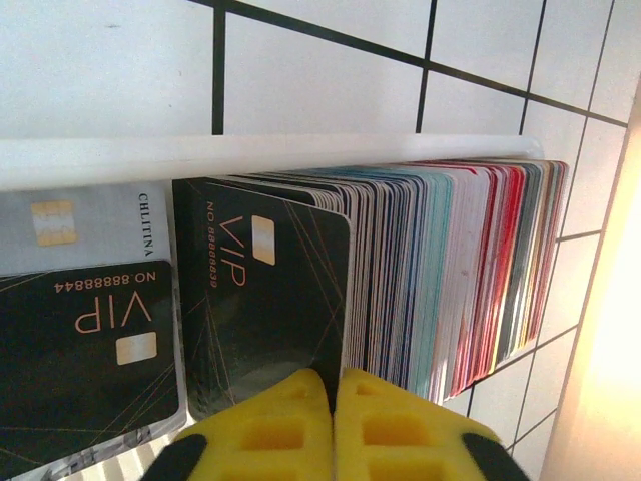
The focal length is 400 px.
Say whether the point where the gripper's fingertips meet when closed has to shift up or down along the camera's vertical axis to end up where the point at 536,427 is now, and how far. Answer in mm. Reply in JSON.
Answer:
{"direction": "down", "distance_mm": 154}

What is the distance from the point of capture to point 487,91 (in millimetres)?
213

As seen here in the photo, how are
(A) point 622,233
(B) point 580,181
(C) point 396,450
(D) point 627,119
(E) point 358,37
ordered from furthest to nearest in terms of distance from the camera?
(A) point 622,233, (D) point 627,119, (B) point 580,181, (E) point 358,37, (C) point 396,450

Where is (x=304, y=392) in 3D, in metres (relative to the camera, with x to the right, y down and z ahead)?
(-0.003, 0.029, 0.078)

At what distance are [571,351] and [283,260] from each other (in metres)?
0.446

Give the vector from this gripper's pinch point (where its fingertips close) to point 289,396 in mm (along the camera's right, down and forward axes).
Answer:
(-8, -5, -17)

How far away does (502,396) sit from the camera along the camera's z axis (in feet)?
1.075

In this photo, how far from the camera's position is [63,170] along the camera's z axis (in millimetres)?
70

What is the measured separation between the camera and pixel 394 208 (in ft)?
0.330

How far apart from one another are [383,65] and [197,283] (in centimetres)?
11.6

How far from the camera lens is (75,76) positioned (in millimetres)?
101

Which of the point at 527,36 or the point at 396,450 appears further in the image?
the point at 527,36

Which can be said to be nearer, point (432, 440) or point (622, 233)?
point (432, 440)

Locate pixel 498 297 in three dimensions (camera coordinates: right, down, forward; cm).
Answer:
(6.7, 2.0, 14.8)

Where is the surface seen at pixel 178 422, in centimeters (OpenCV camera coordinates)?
(-4.4, 5.6, 12.3)

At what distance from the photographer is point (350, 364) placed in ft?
0.330

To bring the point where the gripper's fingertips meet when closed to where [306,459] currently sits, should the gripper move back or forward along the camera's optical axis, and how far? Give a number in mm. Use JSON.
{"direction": "back", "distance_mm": 36}

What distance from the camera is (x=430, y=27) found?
175 millimetres

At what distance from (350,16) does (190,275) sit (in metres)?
0.111

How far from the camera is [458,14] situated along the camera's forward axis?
0.184 m

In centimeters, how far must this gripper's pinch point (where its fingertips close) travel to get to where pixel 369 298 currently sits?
2.5

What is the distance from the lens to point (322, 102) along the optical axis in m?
0.149

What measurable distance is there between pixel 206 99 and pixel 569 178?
296mm

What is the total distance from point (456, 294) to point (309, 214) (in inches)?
2.76

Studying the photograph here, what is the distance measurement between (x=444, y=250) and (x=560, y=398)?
1.418ft

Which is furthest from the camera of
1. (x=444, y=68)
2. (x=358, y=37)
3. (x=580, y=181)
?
(x=580, y=181)
